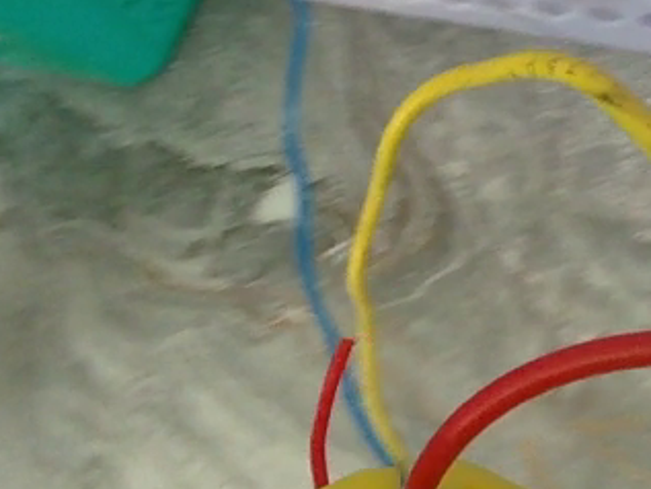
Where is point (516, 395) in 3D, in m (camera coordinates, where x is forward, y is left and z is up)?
(0.076, -0.018, -0.014)

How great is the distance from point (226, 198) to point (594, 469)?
0.144 meters

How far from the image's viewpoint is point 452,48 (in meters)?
0.249

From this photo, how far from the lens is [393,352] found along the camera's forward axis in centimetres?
22.3

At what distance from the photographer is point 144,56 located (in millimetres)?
290

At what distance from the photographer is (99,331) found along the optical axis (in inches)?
10.81

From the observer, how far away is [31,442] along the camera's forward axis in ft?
0.890

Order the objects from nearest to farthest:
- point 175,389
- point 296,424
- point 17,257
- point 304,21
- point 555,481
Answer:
point 555,481 → point 296,424 → point 175,389 → point 304,21 → point 17,257

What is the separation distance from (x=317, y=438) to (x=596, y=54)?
0.134m

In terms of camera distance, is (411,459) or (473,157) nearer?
(411,459)

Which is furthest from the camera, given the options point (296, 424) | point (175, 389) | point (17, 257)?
point (17, 257)

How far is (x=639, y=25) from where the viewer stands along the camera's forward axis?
0.201 meters

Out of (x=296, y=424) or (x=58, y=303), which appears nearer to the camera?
(x=296, y=424)

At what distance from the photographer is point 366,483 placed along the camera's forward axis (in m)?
0.087

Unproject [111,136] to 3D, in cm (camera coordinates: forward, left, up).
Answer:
(30.5, 7.8, 4.0)

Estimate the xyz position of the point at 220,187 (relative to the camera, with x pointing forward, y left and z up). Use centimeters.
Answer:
(27.2, 3.4, 1.9)

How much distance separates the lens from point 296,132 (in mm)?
265

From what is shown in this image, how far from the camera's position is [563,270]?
20.8cm

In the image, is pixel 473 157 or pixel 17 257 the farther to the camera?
pixel 17 257

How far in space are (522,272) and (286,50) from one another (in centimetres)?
12.1

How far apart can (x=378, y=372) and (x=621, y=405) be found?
65mm

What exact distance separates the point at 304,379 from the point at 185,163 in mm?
94

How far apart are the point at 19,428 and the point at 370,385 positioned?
0.128 metres
